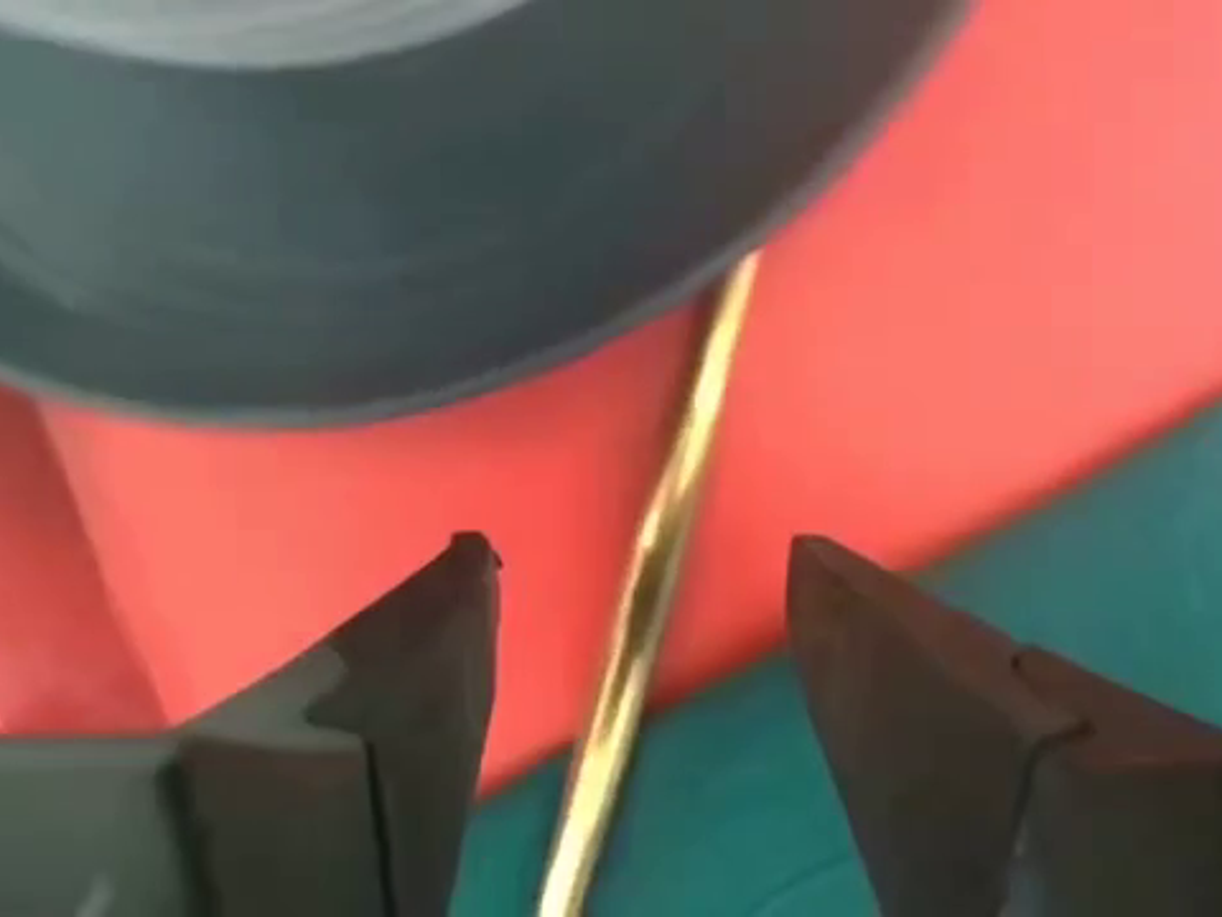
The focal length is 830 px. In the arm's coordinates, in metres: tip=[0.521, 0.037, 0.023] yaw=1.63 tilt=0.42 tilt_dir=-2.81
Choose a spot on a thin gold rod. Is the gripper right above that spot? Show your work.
Thin gold rod: at (668, 520)
Spot straight below the gripper: (646, 581)
Offset right in the picture ≈ 0.004 m
Offset up in the picture ≈ 0.010 m
Picture right, in the arm's axes = (cos(yaw), sin(yaw)) = (cos(1.63), sin(1.63)) = (-0.059, 0.998)
Picture up, in the arm's axes = (-sin(yaw), cos(yaw)) = (-0.998, -0.059)
Move = offset right × picture right + offset up × picture up = 0.004 × (-0.059, 0.998) + 0.010 × (-0.998, -0.059) = (-0.010, 0.003) m
New position = tip + move = (0.521, 0.037) + (-0.010, 0.003) = (0.511, 0.040) m
Distance to move = √((-0.010)² + 0.003²) = 0.010 m
Lined up (within 0.02 m)? 0.010 < 0.02, so yes
